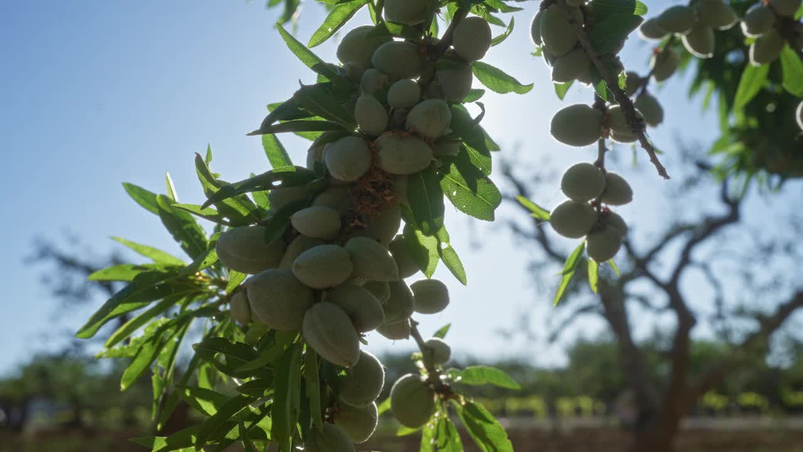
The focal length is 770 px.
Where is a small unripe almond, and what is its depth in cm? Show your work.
Location: (248, 250)
Endpoints: (215, 245), (281, 254)
Span in the image = sqrt((281 - 215)^2 + (254 - 245)^2) = 67 px
Physical span ≈ 3.1 cm
Depth = focal length * physical span / span in the image = 770 * 3.1 / 67 = 35.6 cm
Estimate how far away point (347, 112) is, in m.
0.385
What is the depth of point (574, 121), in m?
0.445
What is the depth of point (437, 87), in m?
0.399
